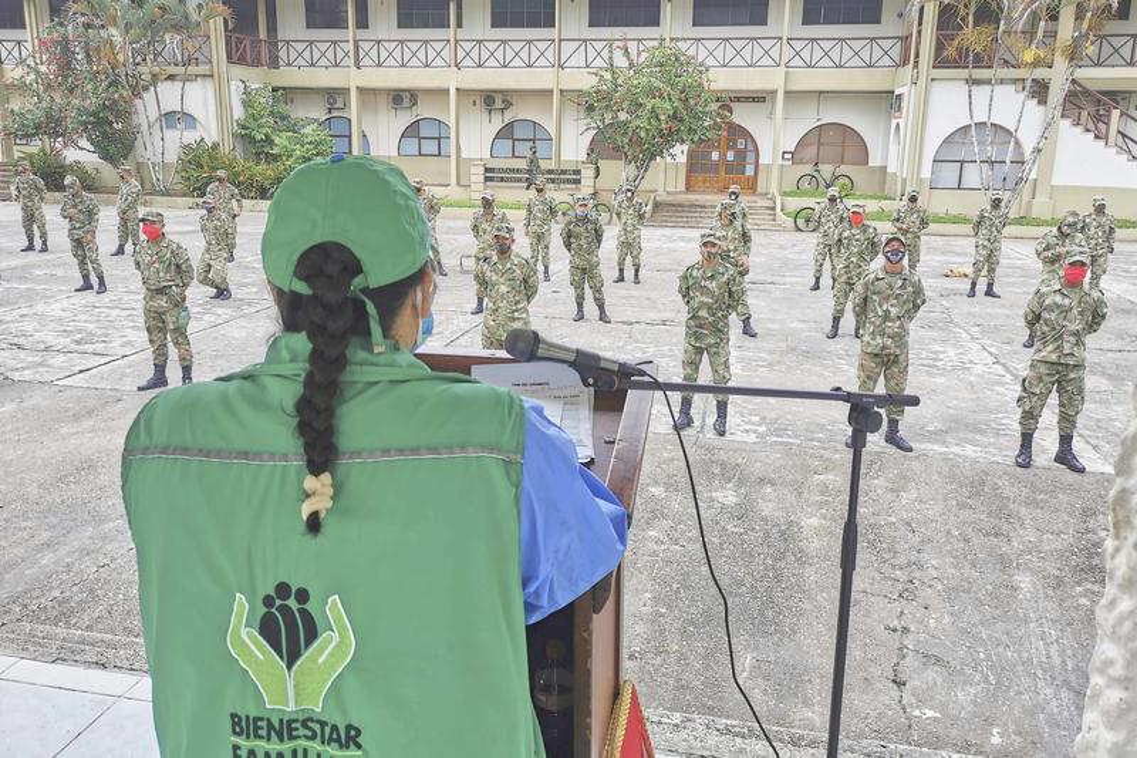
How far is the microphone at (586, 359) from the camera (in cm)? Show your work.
Edge pixels: (505, 336), (648, 375)
Physical span parallel to the image plane ≈ 26.1 cm
Span in the image = √((648 - 505)² + (375 - 336)²) = 148 px
Focal length ≈ 900 px
Depth = focal length × physical span / span in the image = 900 × 26.1 / 148 = 158.7 cm
